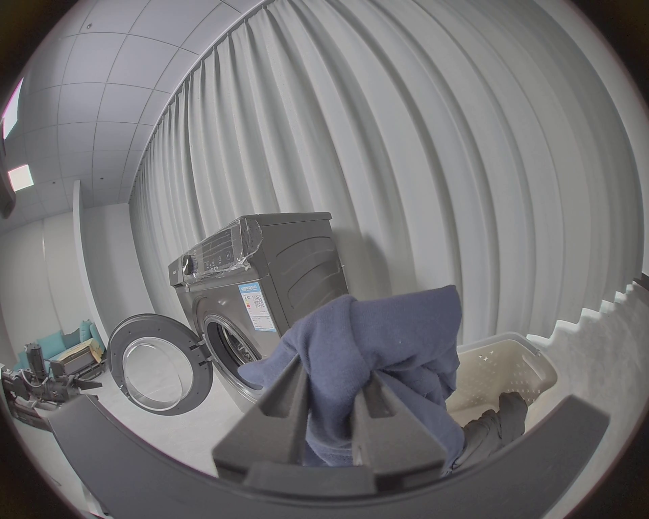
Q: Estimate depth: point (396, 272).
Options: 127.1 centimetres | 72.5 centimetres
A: 72.5 centimetres
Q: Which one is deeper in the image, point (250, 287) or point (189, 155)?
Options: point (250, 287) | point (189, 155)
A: point (189, 155)
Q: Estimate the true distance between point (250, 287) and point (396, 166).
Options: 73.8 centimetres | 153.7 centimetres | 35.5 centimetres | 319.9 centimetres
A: 73.8 centimetres
